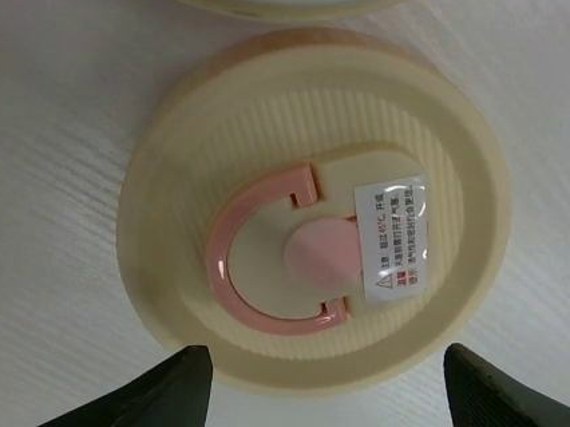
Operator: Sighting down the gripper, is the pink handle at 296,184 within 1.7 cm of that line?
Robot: No.
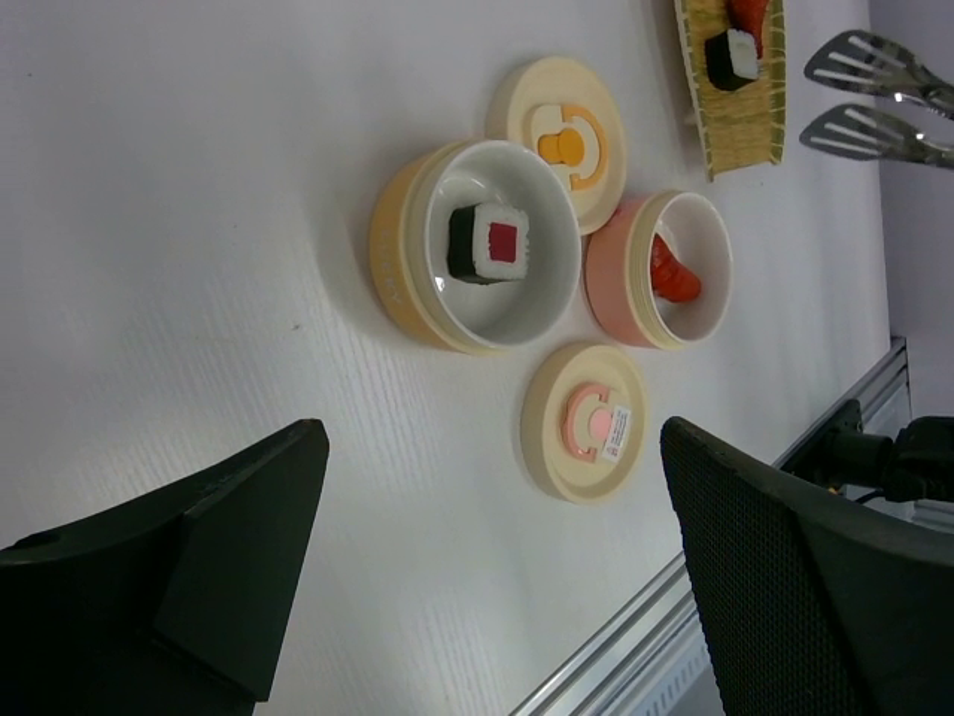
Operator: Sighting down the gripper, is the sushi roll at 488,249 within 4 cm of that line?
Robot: No.
